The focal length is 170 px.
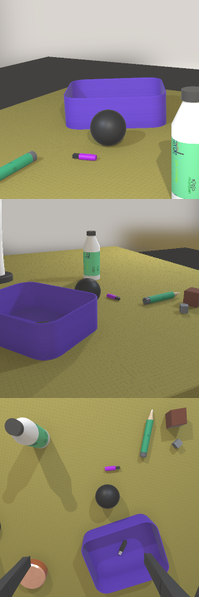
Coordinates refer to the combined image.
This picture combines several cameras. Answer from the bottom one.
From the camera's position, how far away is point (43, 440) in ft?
1.375

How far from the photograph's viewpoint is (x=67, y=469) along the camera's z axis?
1.585 ft

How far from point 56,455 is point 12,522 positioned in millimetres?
241

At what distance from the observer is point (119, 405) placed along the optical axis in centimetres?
45.2

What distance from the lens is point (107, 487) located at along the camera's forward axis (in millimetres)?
445

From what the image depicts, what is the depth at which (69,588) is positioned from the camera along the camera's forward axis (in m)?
0.562

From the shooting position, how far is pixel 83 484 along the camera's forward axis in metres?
0.493

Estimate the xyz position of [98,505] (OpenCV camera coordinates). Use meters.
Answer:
(-0.005, 0.024, 0.506)

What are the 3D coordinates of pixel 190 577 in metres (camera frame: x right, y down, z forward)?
(0.295, 0.258, 0.561)

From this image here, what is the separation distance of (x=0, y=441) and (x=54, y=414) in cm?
16.4

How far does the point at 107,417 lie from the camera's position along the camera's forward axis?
45.7cm

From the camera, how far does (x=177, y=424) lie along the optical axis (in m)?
0.429

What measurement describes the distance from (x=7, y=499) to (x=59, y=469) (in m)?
0.177

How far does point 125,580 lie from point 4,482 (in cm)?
45.5

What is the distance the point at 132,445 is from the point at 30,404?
0.289 metres

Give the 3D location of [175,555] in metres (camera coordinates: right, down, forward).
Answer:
(0.239, 0.183, 0.544)

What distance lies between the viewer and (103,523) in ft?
1.699
